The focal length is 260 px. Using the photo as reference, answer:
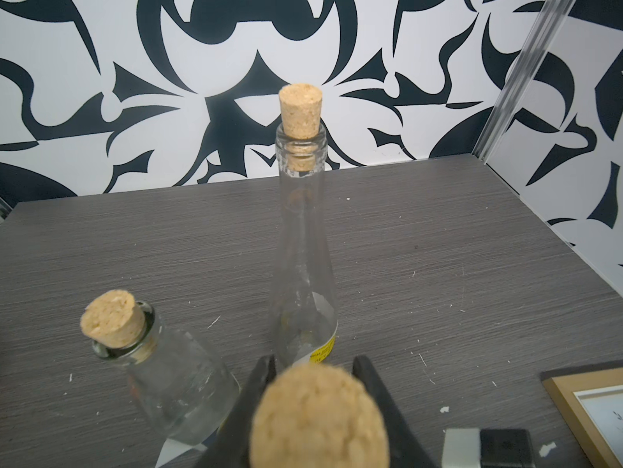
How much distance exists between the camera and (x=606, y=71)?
0.47 metres

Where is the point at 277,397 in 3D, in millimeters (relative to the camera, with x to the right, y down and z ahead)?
(-9, 39, 67)

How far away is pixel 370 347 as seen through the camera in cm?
38.7

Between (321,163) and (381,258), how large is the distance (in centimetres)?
37.0

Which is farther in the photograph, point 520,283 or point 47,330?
point 520,283

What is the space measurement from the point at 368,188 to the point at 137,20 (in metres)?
0.52

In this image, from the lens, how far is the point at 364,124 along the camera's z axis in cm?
62.1

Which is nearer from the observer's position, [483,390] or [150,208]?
[483,390]

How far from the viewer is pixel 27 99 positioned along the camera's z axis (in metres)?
0.45

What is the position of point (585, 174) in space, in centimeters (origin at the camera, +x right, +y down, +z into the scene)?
(55.0, -11.2, 52.6)

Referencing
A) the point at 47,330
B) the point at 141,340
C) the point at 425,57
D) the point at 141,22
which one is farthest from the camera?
the point at 425,57

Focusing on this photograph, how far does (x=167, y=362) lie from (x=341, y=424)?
13.6 cm

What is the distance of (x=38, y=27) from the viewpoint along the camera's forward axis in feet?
1.28

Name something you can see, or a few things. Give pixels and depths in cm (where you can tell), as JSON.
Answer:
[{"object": "cork", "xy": [318, 417]}, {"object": "tall corked bottle", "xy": [302, 263], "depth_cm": 19.8}, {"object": "short corked bottle", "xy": [179, 384], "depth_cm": 17.2}]

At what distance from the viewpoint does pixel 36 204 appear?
556mm

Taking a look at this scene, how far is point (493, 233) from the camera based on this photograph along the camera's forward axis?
0.54 metres

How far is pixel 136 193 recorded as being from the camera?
58.7 centimetres

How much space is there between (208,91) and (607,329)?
0.78m
